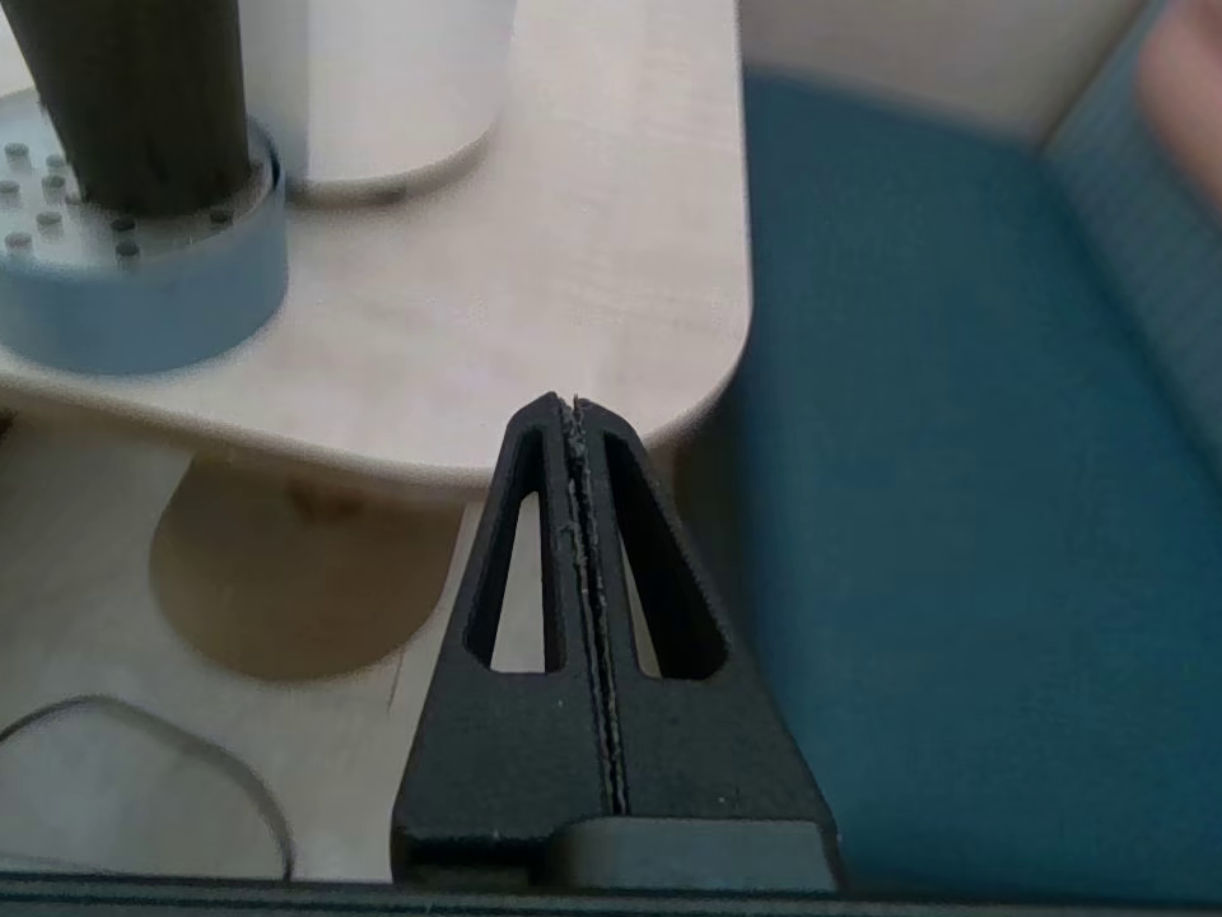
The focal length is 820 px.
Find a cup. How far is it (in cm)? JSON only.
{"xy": [126, 103], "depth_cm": 24.9}
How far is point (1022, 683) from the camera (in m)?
0.620
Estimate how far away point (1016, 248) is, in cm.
99.6
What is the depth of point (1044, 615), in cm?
66.1
